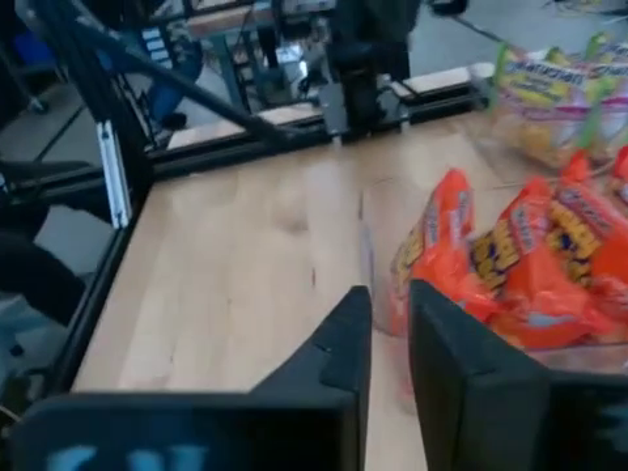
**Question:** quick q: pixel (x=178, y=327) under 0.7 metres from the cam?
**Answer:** yes

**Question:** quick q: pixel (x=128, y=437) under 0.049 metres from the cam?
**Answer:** yes

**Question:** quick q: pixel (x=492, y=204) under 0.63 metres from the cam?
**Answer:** yes

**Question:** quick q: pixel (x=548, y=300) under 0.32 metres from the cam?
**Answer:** yes

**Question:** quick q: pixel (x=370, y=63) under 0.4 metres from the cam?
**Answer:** no

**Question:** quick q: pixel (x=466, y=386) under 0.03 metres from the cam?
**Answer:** no

